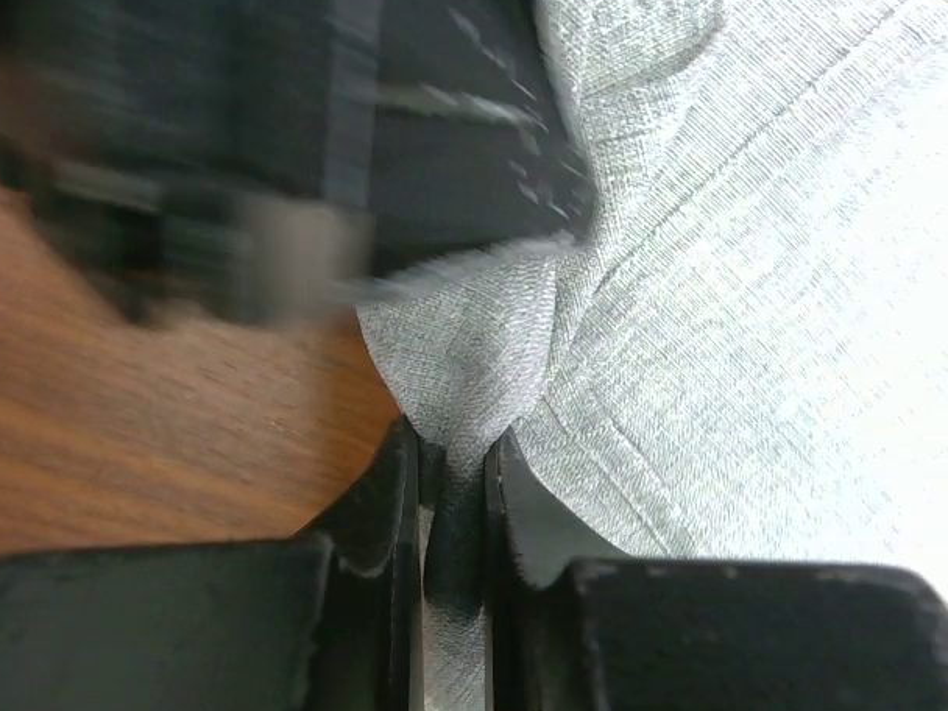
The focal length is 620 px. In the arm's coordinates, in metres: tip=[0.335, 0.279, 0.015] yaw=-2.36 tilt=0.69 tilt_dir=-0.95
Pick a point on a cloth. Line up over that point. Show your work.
Cloth: at (721, 378)
Spot straight below the gripper: (455, 437)
Gap right in the image ≈ 0.070 m
Gap up in the image ≈ 0.012 m
Image right, in the arm's axes = (cos(yaw), sin(yaw)) = (cos(-2.36), sin(-2.36)) = (-0.710, -0.704)
Image up, in the arm's axes = (-sin(yaw), cos(yaw)) = (0.704, -0.710)
Move = gap right · image right + gap up · image up = 0.070 · (-0.710, -0.704) + 0.012 · (0.704, -0.710) = (-0.041, -0.058) m
New position = tip + move = (0.335, 0.279) + (-0.041, -0.058) = (0.294, 0.221) m
Length of the move = √((-0.041)² + (-0.058)²) = 0.071 m
Lined up to begin with (within 0.02 m)? 0.071 ≥ 0.02, so no
